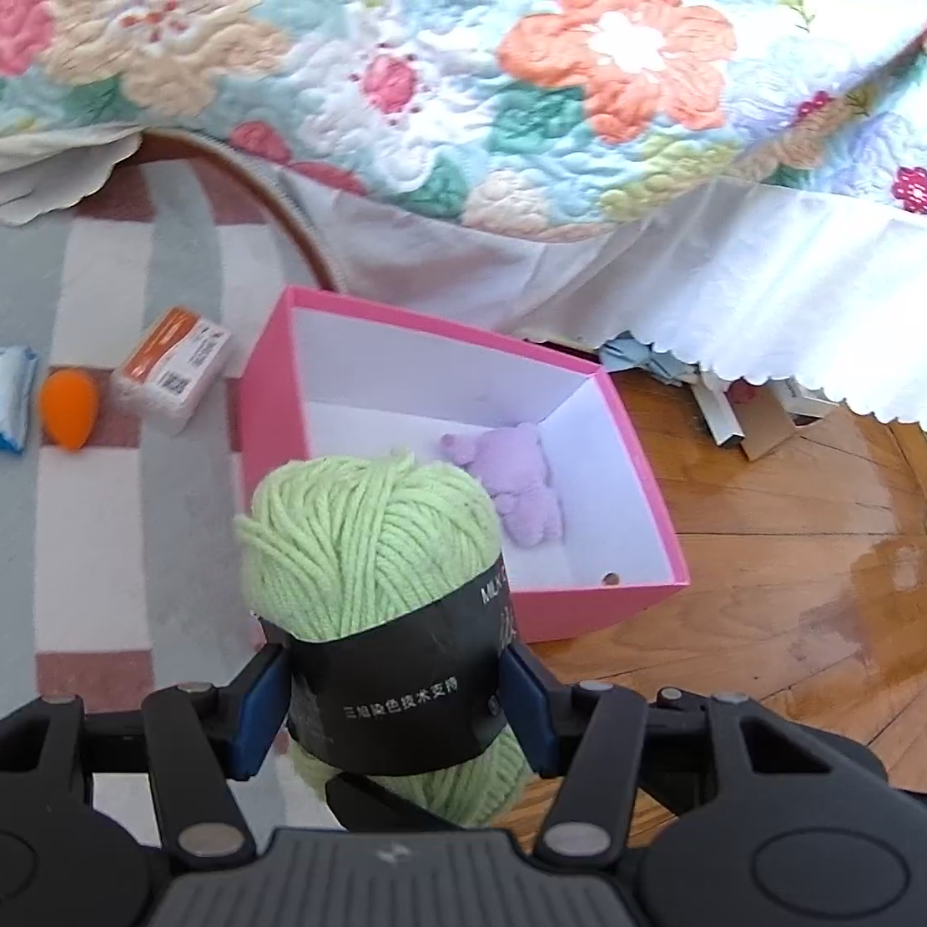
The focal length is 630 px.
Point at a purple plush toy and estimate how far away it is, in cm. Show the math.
Location: (514, 484)
Opposite edges: (486, 429), (520, 548)
Size in pixels = √((520 − 486)² + (548 − 429)²) = 124 px
Real size ≈ 10.2 cm
Depth = focal length × real size / size in pixels = 630 × 10.2 / 124 = 51.8 cm
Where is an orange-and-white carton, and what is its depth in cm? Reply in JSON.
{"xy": [172, 371], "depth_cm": 39.5}
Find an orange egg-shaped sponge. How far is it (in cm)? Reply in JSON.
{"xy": [69, 409], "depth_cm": 35.1}
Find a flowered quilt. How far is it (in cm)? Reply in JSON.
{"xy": [468, 108], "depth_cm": 35.8}
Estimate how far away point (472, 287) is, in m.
0.482
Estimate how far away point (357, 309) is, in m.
0.395
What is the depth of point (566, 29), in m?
0.308
